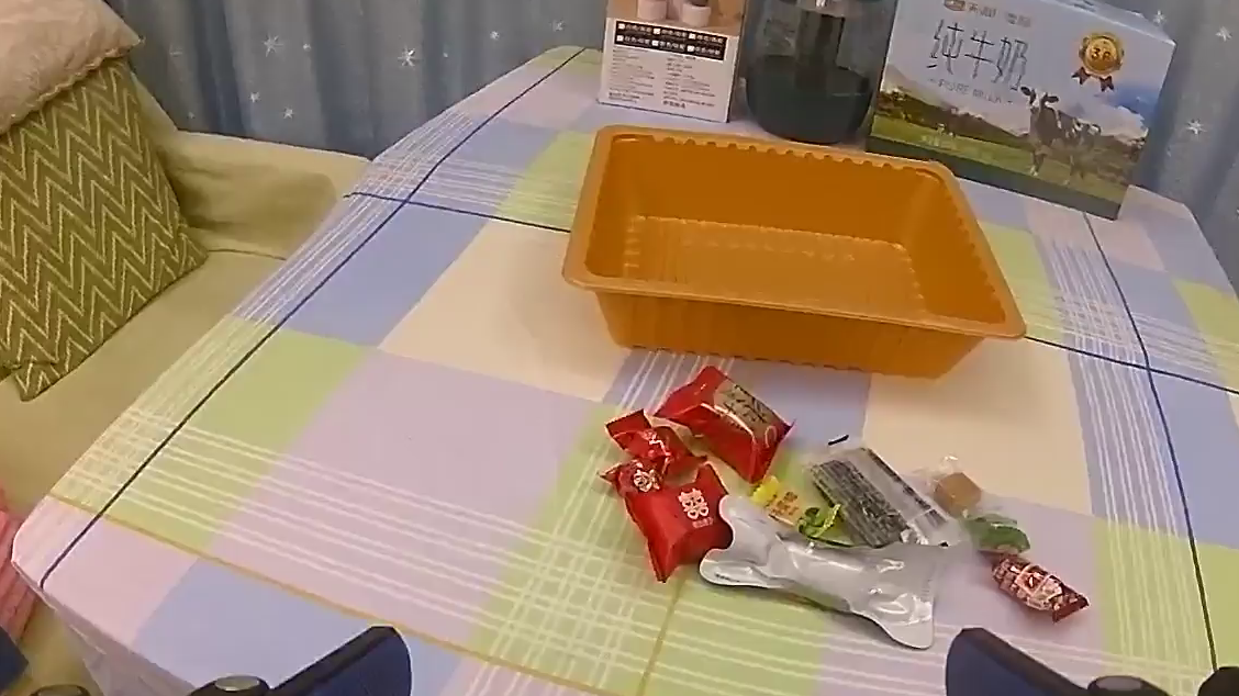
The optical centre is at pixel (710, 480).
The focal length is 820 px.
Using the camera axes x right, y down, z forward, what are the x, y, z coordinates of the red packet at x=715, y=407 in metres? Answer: [0.018, -0.014, 0.420]
